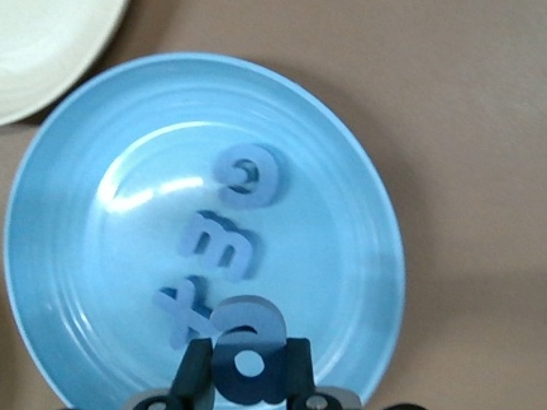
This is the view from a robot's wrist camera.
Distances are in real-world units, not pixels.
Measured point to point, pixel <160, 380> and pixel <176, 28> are eighteen centimetres apart.
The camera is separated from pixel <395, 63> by twenty-two centimetres.
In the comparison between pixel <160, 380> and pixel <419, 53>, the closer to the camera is pixel <419, 53>.
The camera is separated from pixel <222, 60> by twenty-one centimetres.
